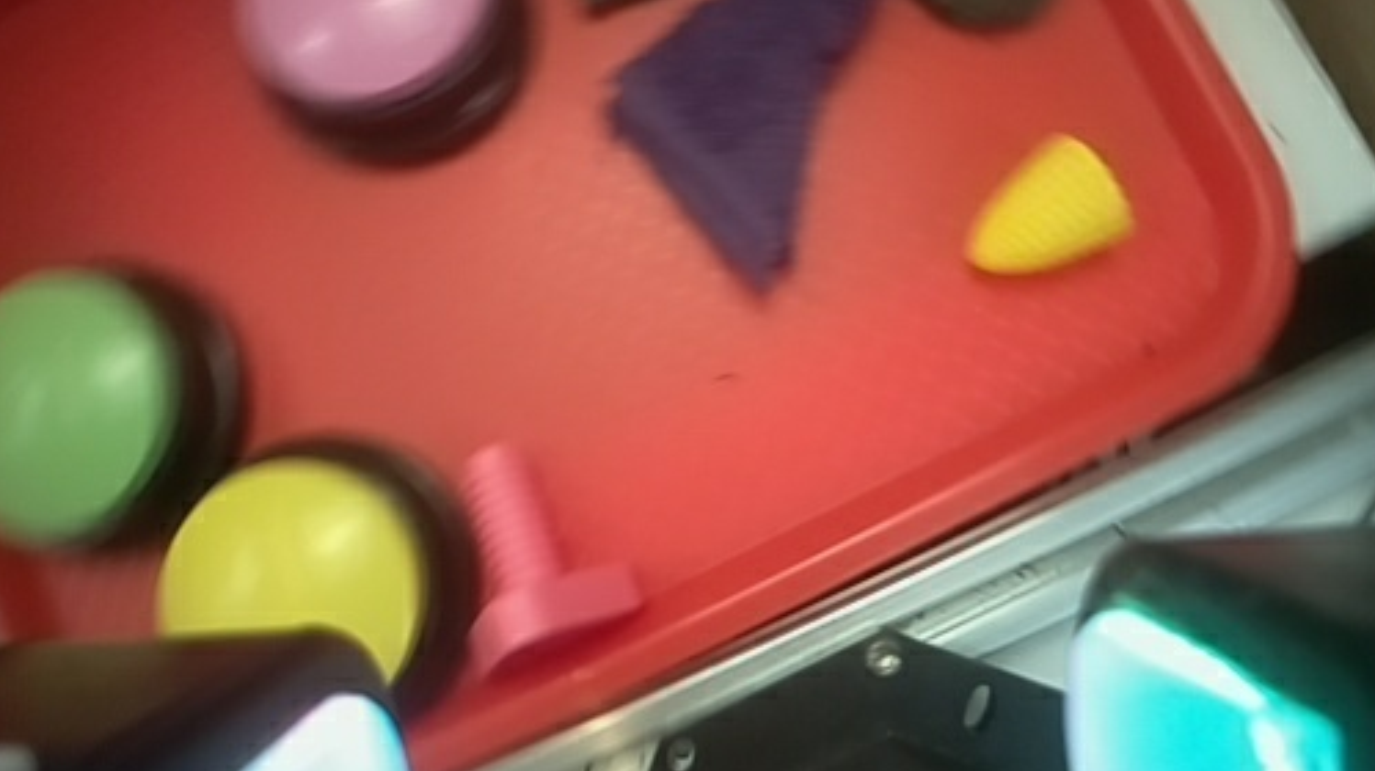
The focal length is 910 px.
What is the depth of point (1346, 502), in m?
0.261
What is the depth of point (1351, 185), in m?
0.290
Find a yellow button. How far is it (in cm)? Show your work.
Pixel: (298, 541)
Edges: (179, 533), (424, 582)
Size in the image = √((424 − 179)² + (582 − 533)²) = 250 px
Actual size ≈ 6.7 cm
Distance from the camera = focal length × actual size ÷ size in the image = 910 × 6.7 ÷ 250 = 24.4 cm
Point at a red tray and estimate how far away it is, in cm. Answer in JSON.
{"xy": [753, 450], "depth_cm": 26.6}
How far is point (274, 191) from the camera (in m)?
0.273
